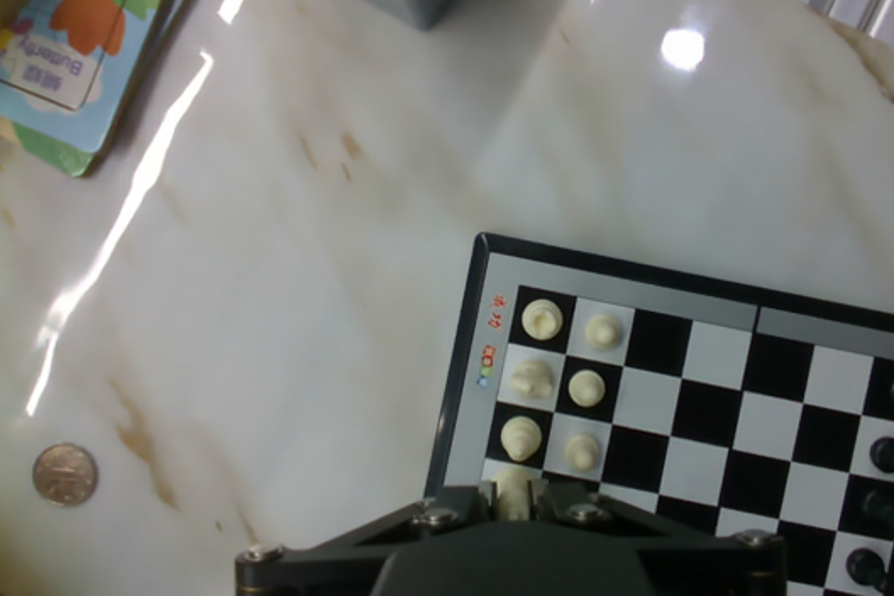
Can the hand, opened 5 centimeters, get around the coin @ [63, 474]? (yes/no)
yes

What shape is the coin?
Round

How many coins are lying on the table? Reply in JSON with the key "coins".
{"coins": 1}

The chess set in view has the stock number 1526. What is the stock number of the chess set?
1526

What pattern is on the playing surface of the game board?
Black and white checks

